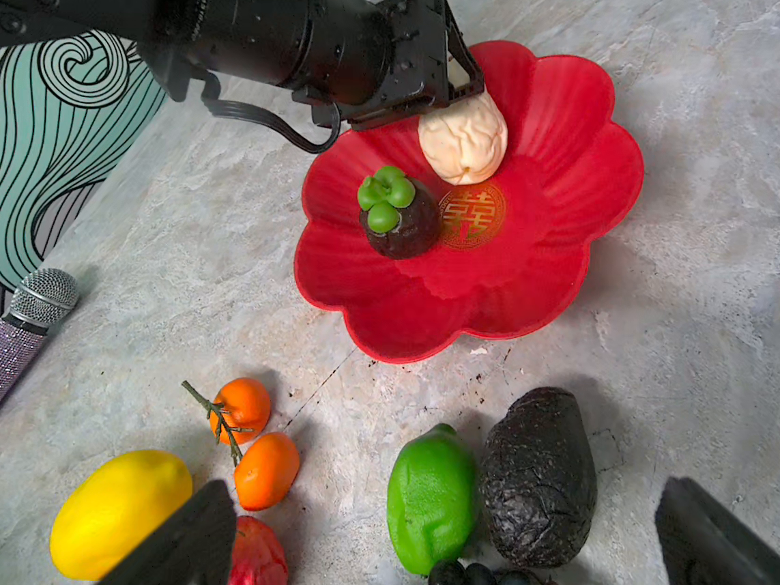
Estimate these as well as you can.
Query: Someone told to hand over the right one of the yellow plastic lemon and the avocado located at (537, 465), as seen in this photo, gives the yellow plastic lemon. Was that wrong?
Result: Yes
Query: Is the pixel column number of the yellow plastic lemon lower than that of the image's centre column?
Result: Yes
